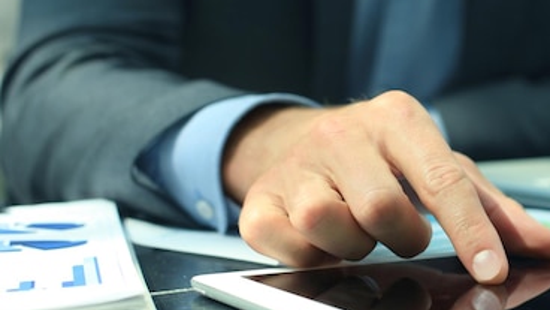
The shirt cuff near (204, 157) is how far from the camera?
[A] 82.2in
[B] 38.4in

[B] 38.4in

Let me know whether the tablet near (526, 304) is farther from the camera than 20in.
[A] No
[B] Yes

[B] Yes

Pixel (404, 159) and pixel (57, 147): which of them is farther from the lens?
[A] pixel (57, 147)
[B] pixel (404, 159)

[A] pixel (57, 147)

